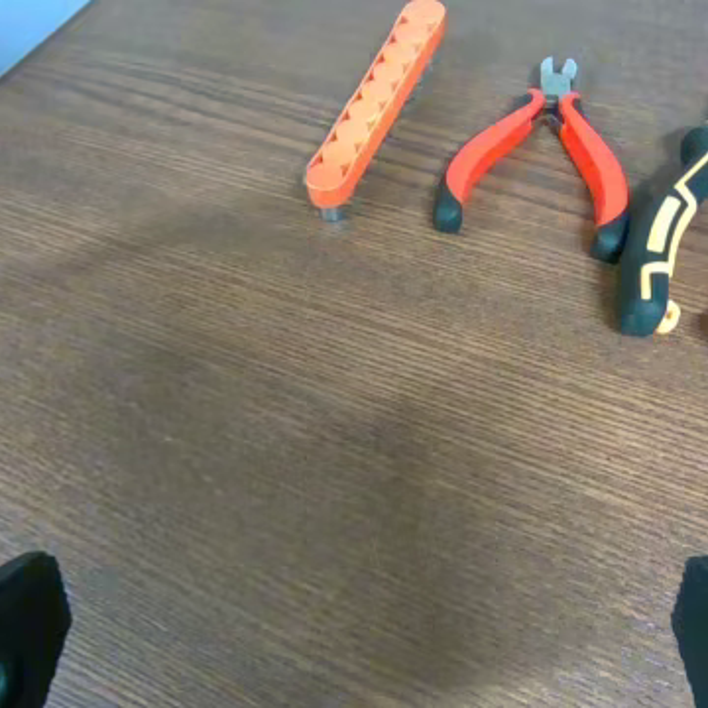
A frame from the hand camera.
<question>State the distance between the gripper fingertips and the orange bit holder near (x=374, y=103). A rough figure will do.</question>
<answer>About 21 cm.</answer>
